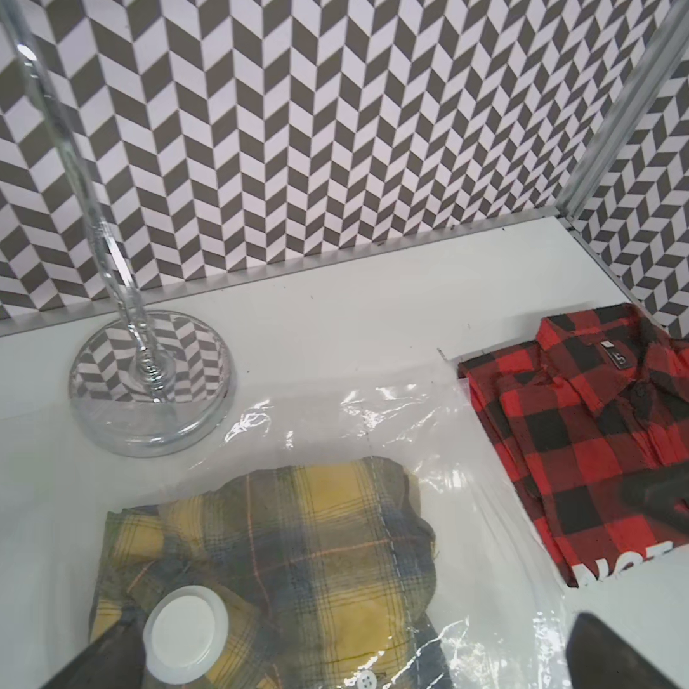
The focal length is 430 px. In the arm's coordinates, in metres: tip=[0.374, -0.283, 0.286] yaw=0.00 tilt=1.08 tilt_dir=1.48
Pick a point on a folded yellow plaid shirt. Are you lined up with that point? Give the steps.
Folded yellow plaid shirt: pixel (315, 547)
Where the gripper would land, going straight down: (267, 658)
Offset right in the picture ≈ 0.029 m
Offset up in the picture ≈ 0.061 m
Picture right, in the arm's axes = (cos(yaw), sin(yaw)) = (cos(0.00), sin(0.00)) = (1.000, 0.000)
Picture up, in the arm's axes = (-sin(yaw), cos(yaw)) = (0.000, 1.000)
Move = offset right * picture right + offset up * picture up = 0.029 * (1.000, 0.000) + 0.061 * (0.000, 1.000) = (0.029, 0.061) m
Target = tip + move = (0.374, -0.283) + (0.029, 0.061) = (0.403, -0.222) m
Distance to move = sqrt(0.029^2 + 0.061^2) = 0.068 m
Lined up (within 0.02 m)? 0.068 >= 0.02, so no
